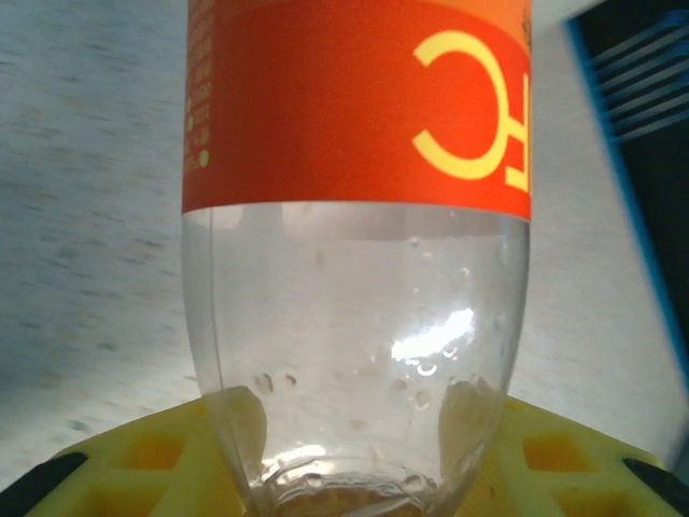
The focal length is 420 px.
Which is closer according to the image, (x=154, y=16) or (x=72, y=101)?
(x=72, y=101)

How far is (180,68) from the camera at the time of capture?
186mm

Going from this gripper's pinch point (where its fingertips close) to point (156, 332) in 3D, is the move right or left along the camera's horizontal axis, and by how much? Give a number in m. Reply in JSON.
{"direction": "left", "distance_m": 0.072}

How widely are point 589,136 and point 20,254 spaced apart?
0.54 meters

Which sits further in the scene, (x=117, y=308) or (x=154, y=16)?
(x=154, y=16)

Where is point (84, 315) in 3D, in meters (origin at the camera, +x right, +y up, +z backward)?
(-0.090, -0.020, -0.144)

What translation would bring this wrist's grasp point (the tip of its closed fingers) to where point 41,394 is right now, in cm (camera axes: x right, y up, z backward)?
(-9.8, -0.9, -3.9)

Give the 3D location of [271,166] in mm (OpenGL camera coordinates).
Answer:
(-10, 13, -58)

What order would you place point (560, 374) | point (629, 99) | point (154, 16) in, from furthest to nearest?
point (629, 99)
point (560, 374)
point (154, 16)

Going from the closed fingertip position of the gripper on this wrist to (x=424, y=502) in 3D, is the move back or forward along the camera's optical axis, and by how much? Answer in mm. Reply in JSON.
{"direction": "back", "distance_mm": 37}

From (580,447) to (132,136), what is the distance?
0.18 meters

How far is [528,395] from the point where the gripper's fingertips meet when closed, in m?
0.25

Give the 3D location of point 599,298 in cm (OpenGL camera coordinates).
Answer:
(24.7, -4.0, -40.2)

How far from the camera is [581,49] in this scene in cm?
56.3

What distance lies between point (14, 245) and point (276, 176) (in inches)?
5.01

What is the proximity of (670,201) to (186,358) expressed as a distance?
60.5cm

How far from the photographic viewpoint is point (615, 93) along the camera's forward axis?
0.55 metres

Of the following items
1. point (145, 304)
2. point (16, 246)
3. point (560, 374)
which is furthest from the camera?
point (560, 374)

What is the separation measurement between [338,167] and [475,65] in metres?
0.03

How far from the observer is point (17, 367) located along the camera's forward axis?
130mm

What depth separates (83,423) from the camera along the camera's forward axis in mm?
137

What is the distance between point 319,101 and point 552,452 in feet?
0.21

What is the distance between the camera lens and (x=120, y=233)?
15.7 centimetres

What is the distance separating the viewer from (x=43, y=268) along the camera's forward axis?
0.459ft

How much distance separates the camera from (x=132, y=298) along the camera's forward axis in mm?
155

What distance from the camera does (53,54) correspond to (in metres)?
0.16

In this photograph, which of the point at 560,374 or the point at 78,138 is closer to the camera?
the point at 78,138
